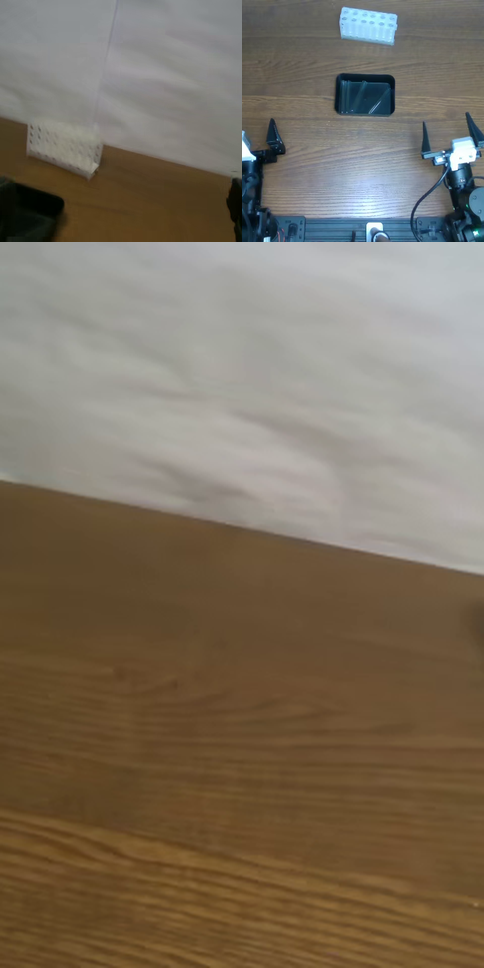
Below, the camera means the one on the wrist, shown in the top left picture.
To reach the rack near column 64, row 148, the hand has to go left.
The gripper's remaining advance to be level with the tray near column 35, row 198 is 18.8 cm.
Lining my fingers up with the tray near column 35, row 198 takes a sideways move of 14.8 cm to the left.
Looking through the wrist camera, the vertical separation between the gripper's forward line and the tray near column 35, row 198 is 21.2 cm down.
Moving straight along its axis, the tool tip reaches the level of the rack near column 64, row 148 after 33.9 cm.
